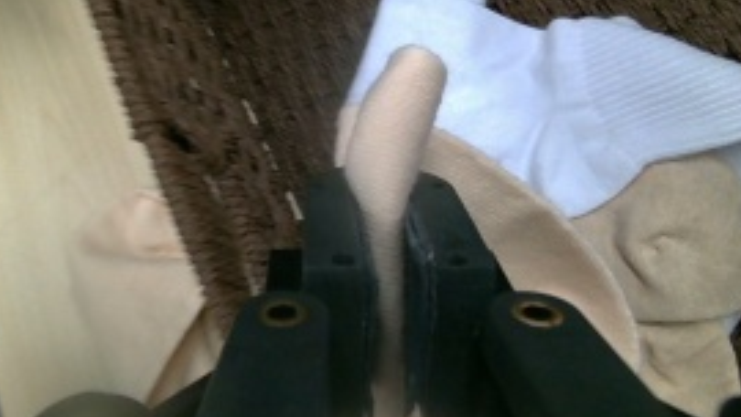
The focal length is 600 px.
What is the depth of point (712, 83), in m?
0.22
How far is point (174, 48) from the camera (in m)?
0.23
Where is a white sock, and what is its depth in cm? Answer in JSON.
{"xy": [621, 113], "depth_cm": 23.5}
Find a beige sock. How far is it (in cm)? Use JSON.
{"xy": [393, 135], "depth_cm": 9.3}
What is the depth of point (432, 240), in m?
0.08
